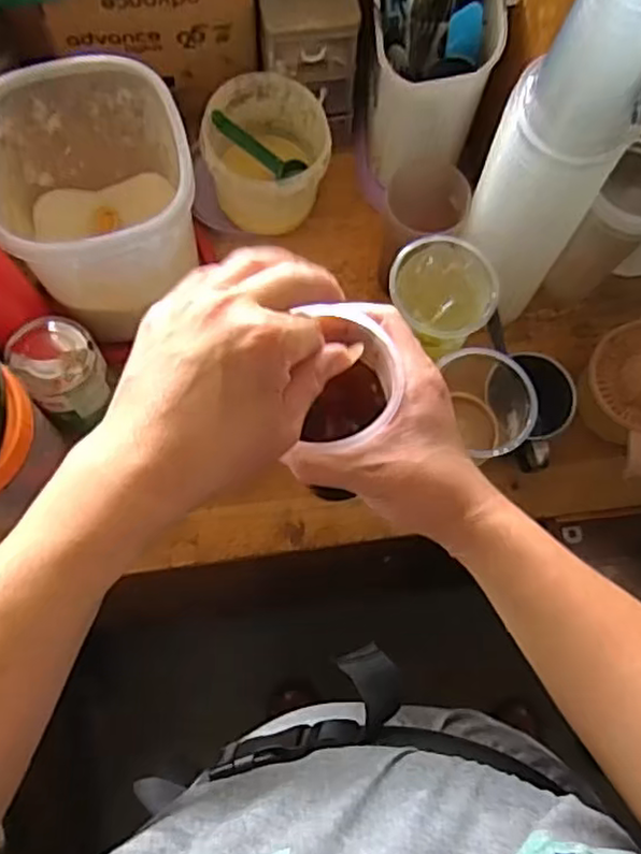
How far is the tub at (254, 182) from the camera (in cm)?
69.1
